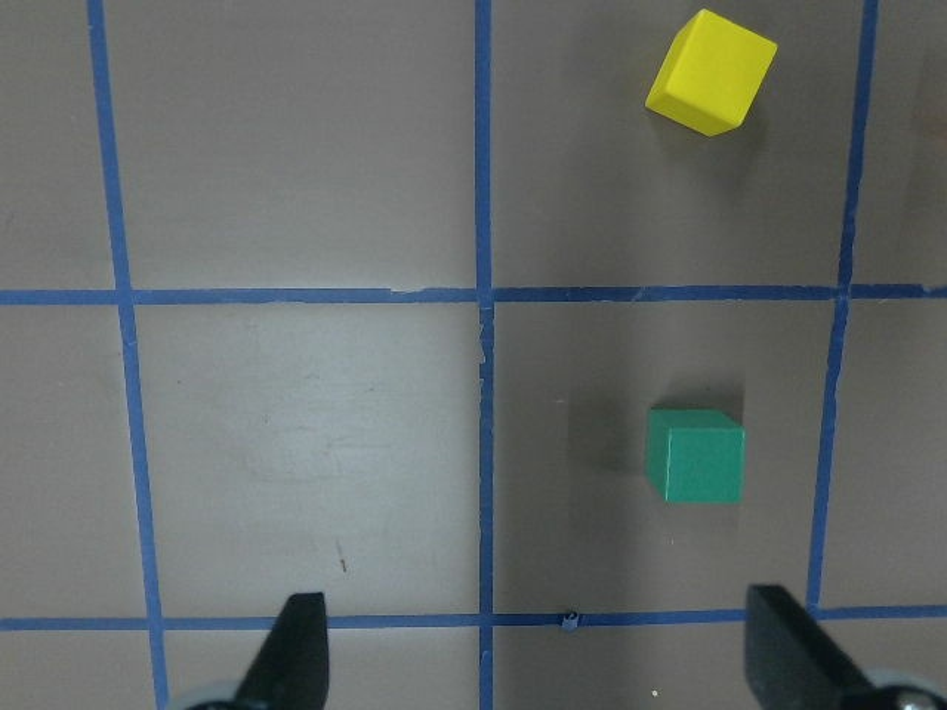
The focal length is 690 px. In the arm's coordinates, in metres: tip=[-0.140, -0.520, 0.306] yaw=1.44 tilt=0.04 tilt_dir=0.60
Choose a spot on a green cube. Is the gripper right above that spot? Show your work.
Green cube: pixel (696, 444)
Going straight down, the gripper lands at: (488, 378)
Offset right in the image ≈ 0.128 m
Offset up in the image ≈ -0.037 m
Image right, in the arm's axes = (cos(yaw), sin(yaw)) = (cos(1.44), sin(1.44)) = (0.130, 0.991)
Image up, in the arm's axes = (-sin(yaw), cos(yaw)) = (-0.991, 0.130)
Move = offset right * image right + offset up * image up = 0.128 * (0.130, 0.991) + (-0.037) * (-0.991, 0.130) = (0.053, 0.122) m
Target = tip + move = (-0.140, -0.520) + (0.053, 0.122) = (-0.087, -0.398) m
Length of the move = sqrt(0.053^2 + 0.122^2) = 0.133 m
Lined up (within 0.02 m)? 0.133 >= 0.02, so no
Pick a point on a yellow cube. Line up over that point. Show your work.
Yellow cube: pixel (715, 65)
Going straight down, the gripper lands at: (488, 378)
Offset right in the image ≈ 0.130 m
Offset up in the image ≈ 0.186 m
Image right, in the arm's axes = (cos(yaw), sin(yaw)) = (cos(1.44), sin(1.44)) = (0.130, 0.991)
Image up, in the arm's axes = (-sin(yaw), cos(yaw)) = (-0.991, 0.130)
Move = offset right * image right + offset up * image up = 0.130 * (0.130, 0.991) + 0.186 * (-0.991, 0.130) = (-0.167, 0.153) m
Target = tip + move = (-0.140, -0.520) + (-0.167, 0.153) = (-0.307, -0.367) m
Length of the move = sqrt((-0.167)^2 + 0.153^2) = 0.226 m
Already lined up (within 0.02 m)? 0.226 >= 0.02, so no
